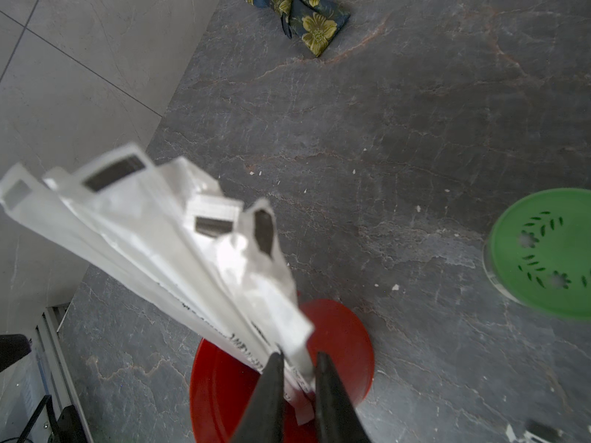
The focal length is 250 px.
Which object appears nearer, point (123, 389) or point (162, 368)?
point (162, 368)

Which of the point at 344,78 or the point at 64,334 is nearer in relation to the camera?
the point at 344,78

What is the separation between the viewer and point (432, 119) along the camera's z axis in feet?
0.747

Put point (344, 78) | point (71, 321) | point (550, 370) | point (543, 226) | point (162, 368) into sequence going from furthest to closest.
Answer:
point (71, 321), point (162, 368), point (344, 78), point (550, 370), point (543, 226)

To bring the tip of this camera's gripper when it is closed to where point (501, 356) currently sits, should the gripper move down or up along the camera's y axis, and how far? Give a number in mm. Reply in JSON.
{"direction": "down", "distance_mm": 39}

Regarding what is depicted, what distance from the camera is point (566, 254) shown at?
5.21 inches

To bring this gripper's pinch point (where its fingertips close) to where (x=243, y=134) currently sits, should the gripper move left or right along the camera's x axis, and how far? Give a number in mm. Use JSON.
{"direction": "left", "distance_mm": 75}

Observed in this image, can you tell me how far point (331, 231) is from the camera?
0.255m

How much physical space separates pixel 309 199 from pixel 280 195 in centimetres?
4.0

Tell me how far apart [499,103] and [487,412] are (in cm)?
22.3

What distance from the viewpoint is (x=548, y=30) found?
197 millimetres

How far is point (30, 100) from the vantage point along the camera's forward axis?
0.394m

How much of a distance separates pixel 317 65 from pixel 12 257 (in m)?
0.607

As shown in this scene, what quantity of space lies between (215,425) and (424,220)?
8.39 inches

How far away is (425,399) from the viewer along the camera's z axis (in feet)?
0.622

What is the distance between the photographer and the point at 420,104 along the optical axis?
23.6 centimetres

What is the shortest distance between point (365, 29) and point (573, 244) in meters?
0.274

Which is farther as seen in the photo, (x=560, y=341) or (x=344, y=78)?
(x=344, y=78)

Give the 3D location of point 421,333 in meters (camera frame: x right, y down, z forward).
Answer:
(0.103, 0.085, 0.199)

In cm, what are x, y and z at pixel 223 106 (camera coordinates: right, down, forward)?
(-11.0, -16.4, 38.3)

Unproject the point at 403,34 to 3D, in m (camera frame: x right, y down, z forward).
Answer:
(0.115, -0.184, 0.259)

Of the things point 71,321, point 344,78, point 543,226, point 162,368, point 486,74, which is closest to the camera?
point 543,226

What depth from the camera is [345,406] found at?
0.215ft

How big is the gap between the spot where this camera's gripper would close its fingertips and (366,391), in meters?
0.149

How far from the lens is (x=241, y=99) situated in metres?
0.366

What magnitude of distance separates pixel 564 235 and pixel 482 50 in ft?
0.568

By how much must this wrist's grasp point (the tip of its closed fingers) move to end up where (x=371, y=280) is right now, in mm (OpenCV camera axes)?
(67, 0, 131)
